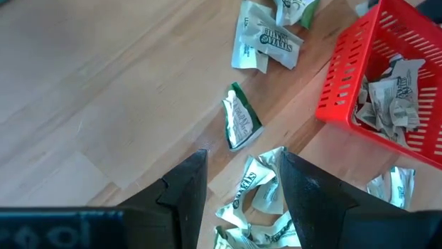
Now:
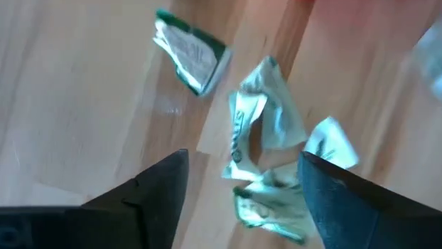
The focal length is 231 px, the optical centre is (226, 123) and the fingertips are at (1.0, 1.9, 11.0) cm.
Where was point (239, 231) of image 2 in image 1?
out of view
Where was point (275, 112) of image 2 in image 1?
[271, 185]
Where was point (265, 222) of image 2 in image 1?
out of view
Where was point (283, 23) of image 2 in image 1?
[301, 128]
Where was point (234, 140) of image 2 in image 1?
[239, 191]
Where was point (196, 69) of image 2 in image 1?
[239, 131]
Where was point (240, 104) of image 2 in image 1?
[254, 168]
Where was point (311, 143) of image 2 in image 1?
[283, 218]
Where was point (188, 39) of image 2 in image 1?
[243, 110]
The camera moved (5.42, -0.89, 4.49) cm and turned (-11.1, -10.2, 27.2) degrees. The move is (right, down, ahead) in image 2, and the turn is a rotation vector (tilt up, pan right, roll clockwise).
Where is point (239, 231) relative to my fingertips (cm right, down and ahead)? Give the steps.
Same point in image 1: out of view, so can't triangulate
Estimated depth ≈ 16.1 cm
Right of the camera = (x − centre x) × depth / focal length = (239 − 226) × 16.1 / 231 = 0.9 cm
Down from the camera = (y − centre y) × depth / focal length = (231 − 123) × 16.1 / 231 = 7.5 cm
Offset = (right, down, depth) − fingertips = (0.9, 7.5, 16.1) − (1.0, 1.9, 11.0) = (-0.1, 5.6, 5.1) cm
Would the fingertips close on that exact spot? no
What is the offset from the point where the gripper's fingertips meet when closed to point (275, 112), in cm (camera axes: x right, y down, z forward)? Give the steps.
Same point in image 1: (271, 185)
Lens distortion: small
Corrected for the turn = (271, 185) rotated by (11.1, 10.2, -27.2) degrees = (327, 105)
Parallax in x = 327 − 275 = 52 px
Pixels from centre = 327 − 226 = 101 px
Depth = (focal length × move right − pixels from centre × move ahead) / parallax = (231 × 5.42 − 101 × 4.49) / 52 = (1252.02 − 453.49) / 52 = 798.53 / 52 = 15.4 cm
Right of the camera = (x − centre x) × depth / focal length = (275 − 226) × 15.4 / 231 = 3.3 cm
Down from the camera = (y − centre y) × depth / focal length = (112 − 123) × 15.4 / 231 = -0.7 cm
Offset = (right, down, depth) − fingertips = (3.3, -0.7, 15.4) − (1.0, 1.9, 11.0) = (2.3, -2.6, 4.4) cm
Would the fingertips close on that exact spot? no
